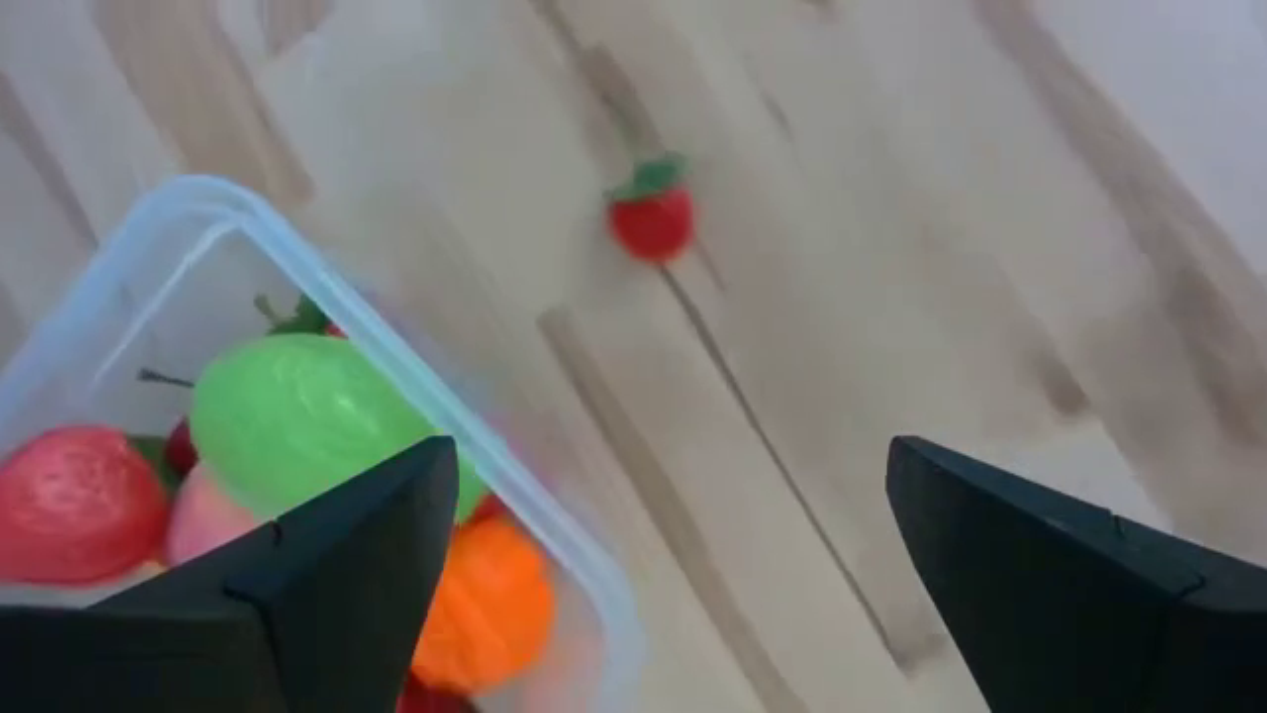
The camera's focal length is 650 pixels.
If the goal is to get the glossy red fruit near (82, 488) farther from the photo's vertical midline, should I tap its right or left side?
Right.
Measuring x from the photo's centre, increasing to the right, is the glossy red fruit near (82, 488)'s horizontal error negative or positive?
Negative.
